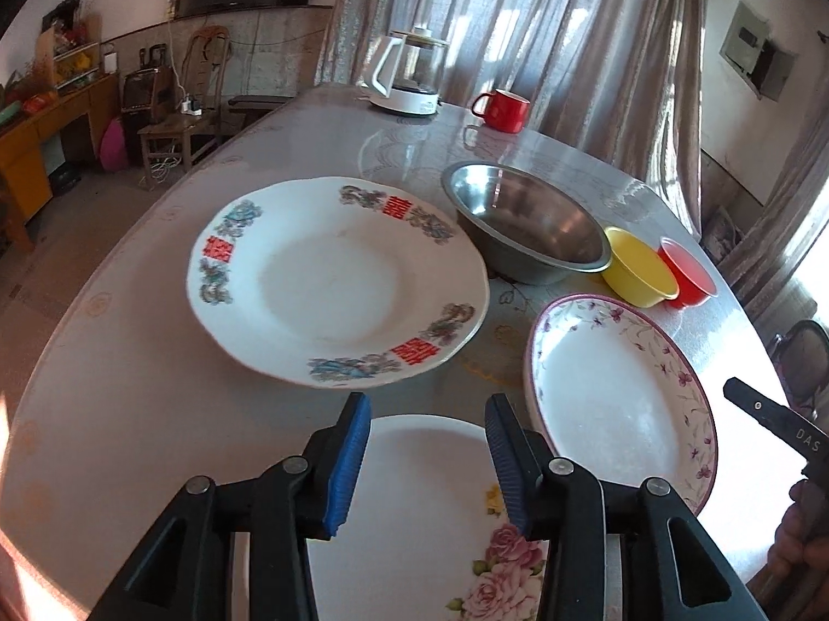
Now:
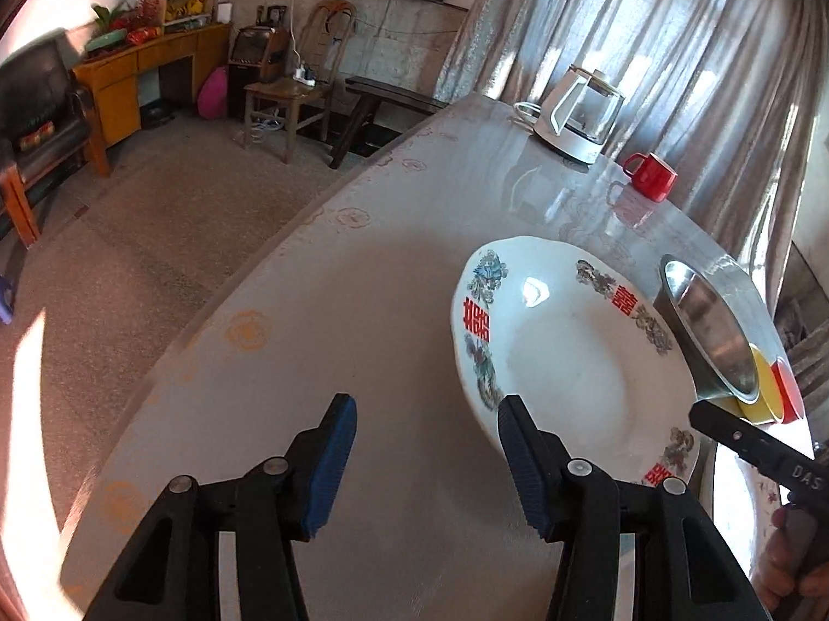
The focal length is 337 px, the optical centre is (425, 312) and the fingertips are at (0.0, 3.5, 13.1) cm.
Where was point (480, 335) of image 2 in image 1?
[218, 258]
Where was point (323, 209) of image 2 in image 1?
[152, 214]
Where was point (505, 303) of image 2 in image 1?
[258, 235]
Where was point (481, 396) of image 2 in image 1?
[198, 293]
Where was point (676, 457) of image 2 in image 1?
[443, 329]
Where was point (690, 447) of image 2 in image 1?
[467, 319]
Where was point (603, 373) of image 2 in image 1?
[373, 274]
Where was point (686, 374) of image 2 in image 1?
[471, 254]
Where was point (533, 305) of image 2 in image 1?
[292, 233]
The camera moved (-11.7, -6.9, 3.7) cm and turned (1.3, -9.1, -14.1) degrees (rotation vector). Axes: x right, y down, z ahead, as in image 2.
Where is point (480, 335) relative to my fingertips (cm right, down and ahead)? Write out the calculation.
Same point in image 1: (218, 258)
Lens distortion: too large to triangulate
Depth ~ 16.2 cm
Right of the camera = (x - centre x) * depth / focal length = (480 - 425) * 16.2 / 337 = 2.6 cm
Down from the camera = (y - centre y) * depth / focal length = (335 - 312) * 16.2 / 337 = 1.1 cm
From the fingertips = (right, down, depth) - fingertips = (2.6, 1.1, 16.2) - (0.0, 3.5, 13.1) = (2.6, -2.4, 3.1) cm
Is that point where the fingertips would close? no
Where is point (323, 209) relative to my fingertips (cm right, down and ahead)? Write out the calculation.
Same point in image 1: (152, 214)
Lens distortion: too large to triangulate
Depth ~ 23.9 cm
Right of the camera ~ -7.7 cm
Down from the camera ~ -7.8 cm
From the fingertips = (right, down, depth) - fingertips = (-7.7, -7.8, 23.9) - (0.0, 3.5, 13.1) = (-7.7, -11.3, 10.8) cm
Is that point where the fingertips would close? no
